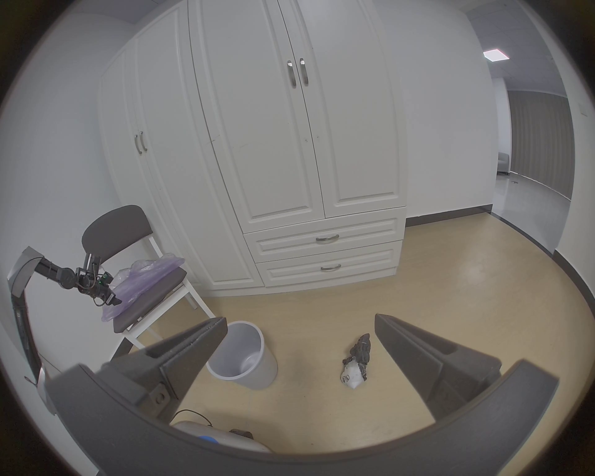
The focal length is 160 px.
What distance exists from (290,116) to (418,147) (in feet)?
3.73

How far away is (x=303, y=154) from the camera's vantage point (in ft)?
1.90

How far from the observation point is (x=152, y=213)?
709mm

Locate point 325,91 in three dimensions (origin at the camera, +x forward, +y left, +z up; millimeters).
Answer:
(454, -103, 538)

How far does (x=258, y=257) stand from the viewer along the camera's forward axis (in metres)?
0.83

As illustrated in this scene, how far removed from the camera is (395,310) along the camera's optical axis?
68.6cm

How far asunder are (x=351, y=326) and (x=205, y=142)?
1.05m

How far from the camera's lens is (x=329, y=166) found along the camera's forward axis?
1.964ft

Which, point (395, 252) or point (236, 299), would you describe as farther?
point (236, 299)

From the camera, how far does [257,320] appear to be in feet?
2.69

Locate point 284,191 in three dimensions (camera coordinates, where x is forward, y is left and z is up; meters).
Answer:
(0.656, 0.051, 0.196)

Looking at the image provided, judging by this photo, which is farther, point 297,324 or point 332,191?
point 297,324

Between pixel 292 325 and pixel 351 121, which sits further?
pixel 292 325

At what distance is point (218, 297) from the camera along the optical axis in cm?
103.0

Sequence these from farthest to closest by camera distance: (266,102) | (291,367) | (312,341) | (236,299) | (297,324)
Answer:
(236,299) > (297,324) > (312,341) > (291,367) > (266,102)

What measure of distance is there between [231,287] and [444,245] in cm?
158.6

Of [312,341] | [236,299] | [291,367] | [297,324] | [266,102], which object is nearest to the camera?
[266,102]

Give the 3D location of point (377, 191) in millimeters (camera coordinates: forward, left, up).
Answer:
(637, -348, 205)

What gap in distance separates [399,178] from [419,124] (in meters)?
0.86

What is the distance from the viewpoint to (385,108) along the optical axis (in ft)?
1.53

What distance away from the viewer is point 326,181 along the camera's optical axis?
629 mm

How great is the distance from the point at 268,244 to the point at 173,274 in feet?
1.51

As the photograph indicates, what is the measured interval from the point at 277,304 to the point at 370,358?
0.57 m
